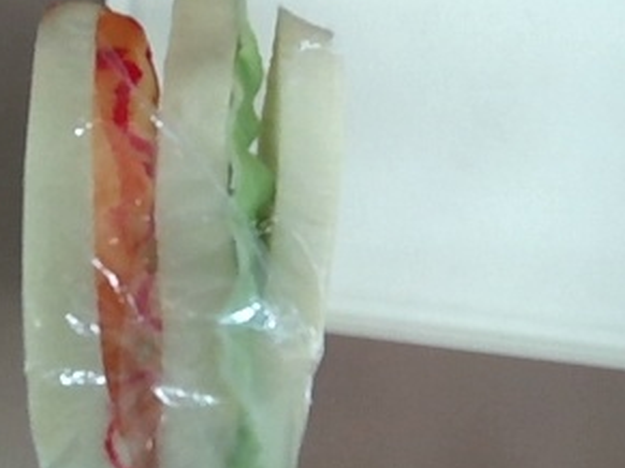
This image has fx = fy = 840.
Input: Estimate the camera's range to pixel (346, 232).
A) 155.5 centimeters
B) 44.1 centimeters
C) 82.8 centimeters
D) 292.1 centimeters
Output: B) 44.1 centimeters
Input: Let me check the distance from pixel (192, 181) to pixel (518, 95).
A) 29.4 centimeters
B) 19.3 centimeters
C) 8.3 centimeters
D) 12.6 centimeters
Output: A) 29.4 centimeters
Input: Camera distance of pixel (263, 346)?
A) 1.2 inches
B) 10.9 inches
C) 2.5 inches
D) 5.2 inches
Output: D) 5.2 inches
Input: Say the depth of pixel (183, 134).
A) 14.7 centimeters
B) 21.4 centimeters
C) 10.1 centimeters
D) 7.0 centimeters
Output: A) 14.7 centimeters
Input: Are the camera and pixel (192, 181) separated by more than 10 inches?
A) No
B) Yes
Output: A) No
